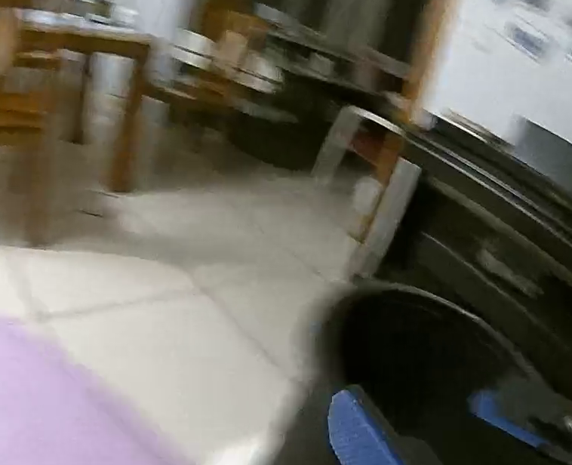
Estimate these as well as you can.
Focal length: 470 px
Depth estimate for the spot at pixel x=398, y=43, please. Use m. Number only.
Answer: 5.09
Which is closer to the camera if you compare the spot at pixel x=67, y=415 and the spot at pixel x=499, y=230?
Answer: spot at pixel x=67, y=415
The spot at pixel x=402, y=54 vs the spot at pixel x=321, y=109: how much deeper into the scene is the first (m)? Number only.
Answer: 1.66
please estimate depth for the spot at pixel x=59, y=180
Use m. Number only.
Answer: 2.03
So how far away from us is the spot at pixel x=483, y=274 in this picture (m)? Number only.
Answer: 1.44
